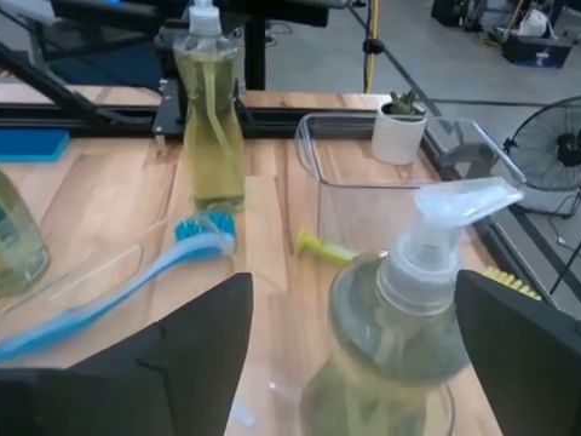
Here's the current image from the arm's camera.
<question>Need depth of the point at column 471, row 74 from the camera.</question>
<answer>3.39 metres.</answer>
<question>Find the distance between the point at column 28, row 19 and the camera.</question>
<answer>1.29 metres.</answer>
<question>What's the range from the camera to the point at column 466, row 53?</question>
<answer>3.83 metres.</answer>
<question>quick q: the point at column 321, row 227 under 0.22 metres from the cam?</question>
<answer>No.</answer>
